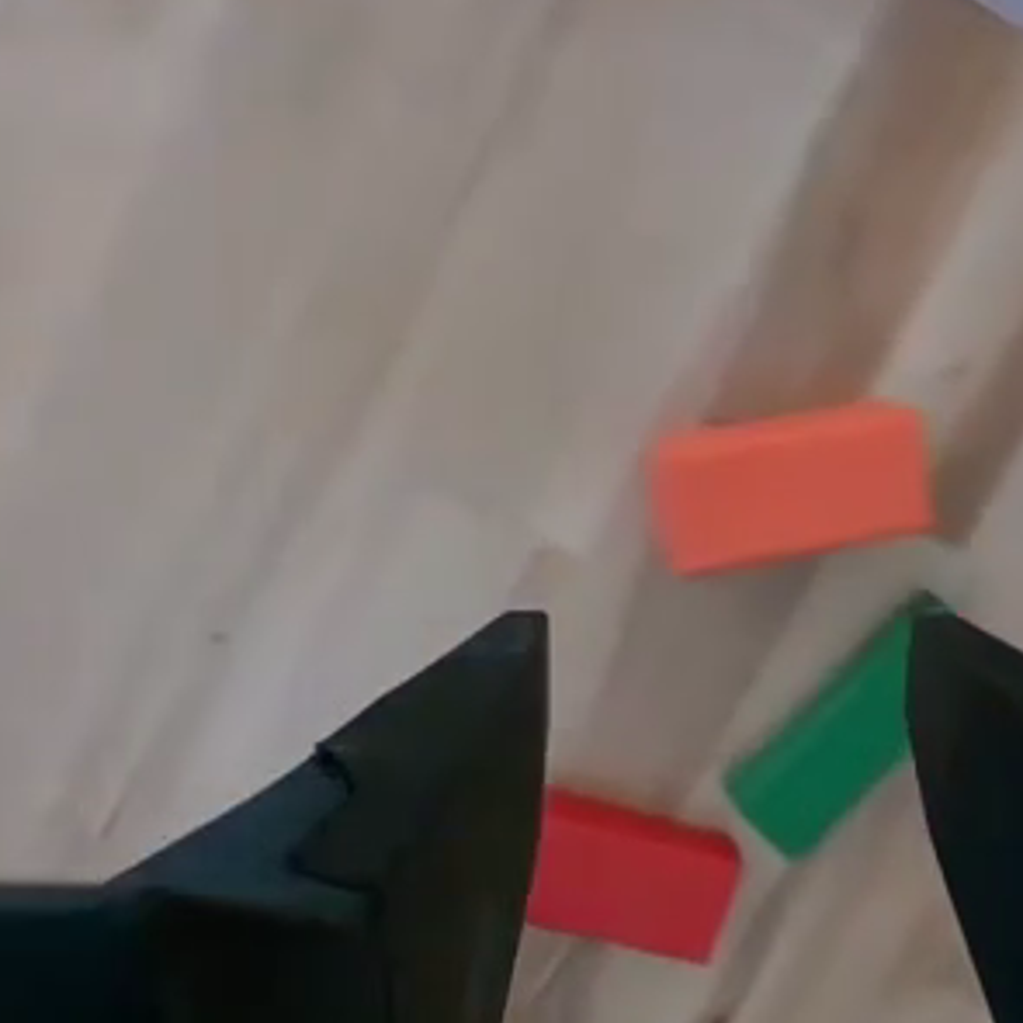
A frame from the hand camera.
In the frame, the red block at (636, 875) relative to the orange block at (792, 487) is on the left.
For the green block at (827, 754) versus the orange block at (792, 487) in the camera frame, the vertical direction is down.
To reach the green block at (827, 754), the red block at (636, 875) would have to move horizontally in the image, toward the right.
the on-screen vertical direction for getting the red block at (636, 875) to the orange block at (792, 487) is up
